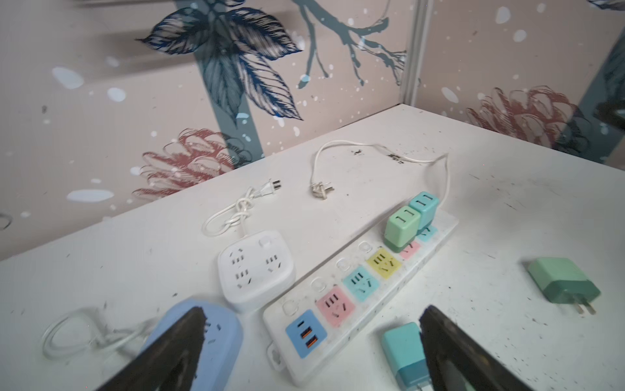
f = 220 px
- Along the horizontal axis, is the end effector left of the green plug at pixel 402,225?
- Yes.
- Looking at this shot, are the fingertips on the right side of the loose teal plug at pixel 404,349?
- No.
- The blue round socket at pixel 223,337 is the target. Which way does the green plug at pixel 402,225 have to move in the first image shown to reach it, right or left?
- Left.
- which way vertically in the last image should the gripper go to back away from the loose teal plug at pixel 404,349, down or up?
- Up.
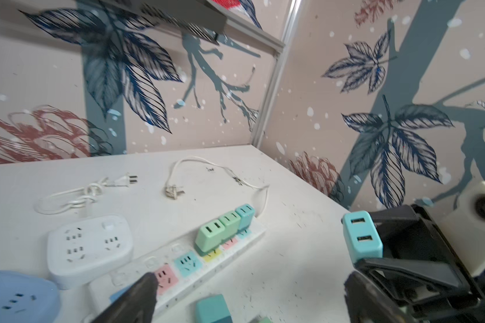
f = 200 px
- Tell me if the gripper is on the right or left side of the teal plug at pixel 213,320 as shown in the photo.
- Right.
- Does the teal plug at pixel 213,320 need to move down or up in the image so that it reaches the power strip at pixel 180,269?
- Up.
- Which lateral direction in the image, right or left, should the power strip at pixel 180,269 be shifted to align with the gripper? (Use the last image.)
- Right.
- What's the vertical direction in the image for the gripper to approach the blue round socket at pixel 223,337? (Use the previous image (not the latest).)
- Down.
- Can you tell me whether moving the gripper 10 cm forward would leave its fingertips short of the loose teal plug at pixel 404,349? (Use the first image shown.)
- No.
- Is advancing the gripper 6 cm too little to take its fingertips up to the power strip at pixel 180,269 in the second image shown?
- Yes.
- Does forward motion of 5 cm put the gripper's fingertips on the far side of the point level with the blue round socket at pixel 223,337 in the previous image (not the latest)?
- No.
